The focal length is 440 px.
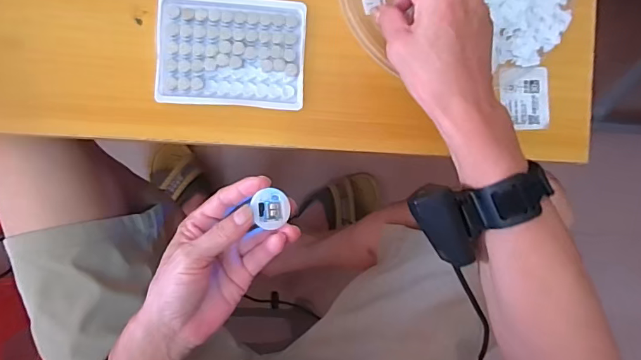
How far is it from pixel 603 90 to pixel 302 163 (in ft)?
1.910

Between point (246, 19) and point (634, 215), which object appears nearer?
point (246, 19)

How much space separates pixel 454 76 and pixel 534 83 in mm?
141

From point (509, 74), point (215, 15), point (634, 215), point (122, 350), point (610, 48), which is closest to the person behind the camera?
point (122, 350)

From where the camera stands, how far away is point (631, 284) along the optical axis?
42.07 inches

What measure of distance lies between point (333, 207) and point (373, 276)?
0.964 ft

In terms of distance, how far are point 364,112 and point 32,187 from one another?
0.338 metres

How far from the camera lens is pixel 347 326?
49.4cm

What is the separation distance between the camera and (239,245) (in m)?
0.372

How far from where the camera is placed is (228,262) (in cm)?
37.1

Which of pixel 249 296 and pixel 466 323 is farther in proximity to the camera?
pixel 249 296

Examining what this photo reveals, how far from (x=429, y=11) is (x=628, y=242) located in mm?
982

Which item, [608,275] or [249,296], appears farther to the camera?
[608,275]

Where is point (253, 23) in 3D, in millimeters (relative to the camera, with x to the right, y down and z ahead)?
(-61, -139, 397)

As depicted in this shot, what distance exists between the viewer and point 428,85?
36.0 cm

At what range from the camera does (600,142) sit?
107.0 cm

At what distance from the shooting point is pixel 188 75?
15.17 inches

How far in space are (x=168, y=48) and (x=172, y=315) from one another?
0.227m

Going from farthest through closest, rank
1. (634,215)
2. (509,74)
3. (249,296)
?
(634,215) → (249,296) → (509,74)

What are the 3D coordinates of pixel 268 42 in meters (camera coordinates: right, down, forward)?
(-0.048, -0.122, 0.402)

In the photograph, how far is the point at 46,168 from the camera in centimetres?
41.4

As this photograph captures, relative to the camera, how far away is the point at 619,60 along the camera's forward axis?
875mm

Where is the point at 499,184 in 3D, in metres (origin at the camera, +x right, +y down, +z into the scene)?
(0.133, 0.004, 0.349)
